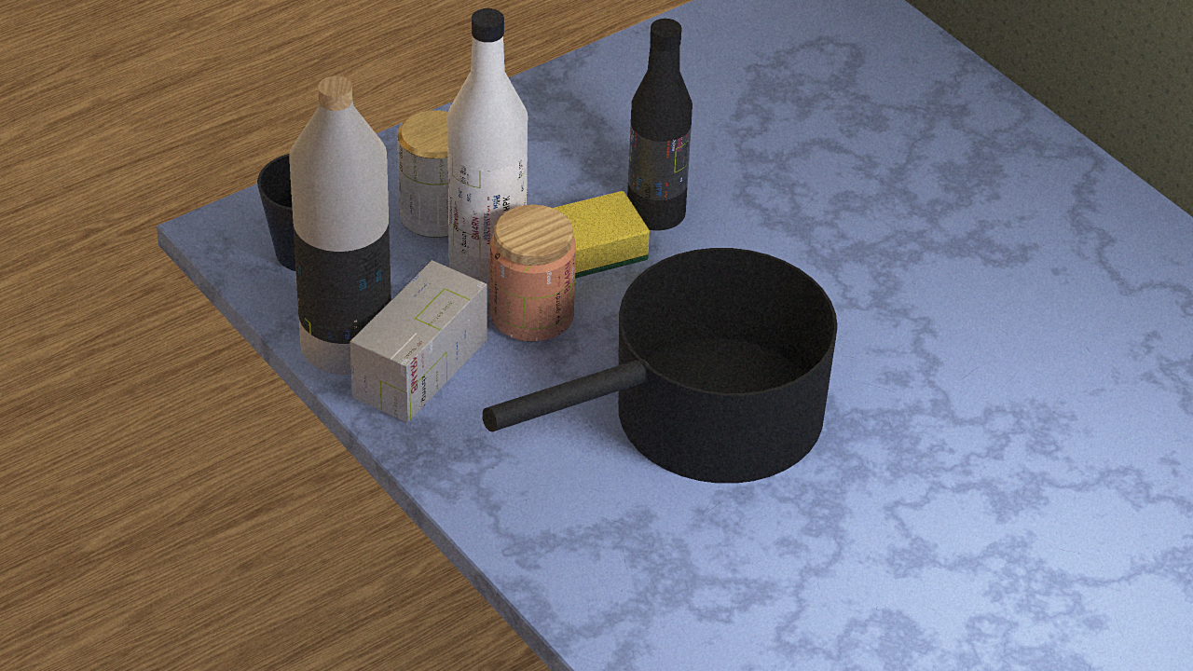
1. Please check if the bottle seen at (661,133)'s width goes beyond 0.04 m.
yes
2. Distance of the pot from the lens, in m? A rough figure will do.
2.7
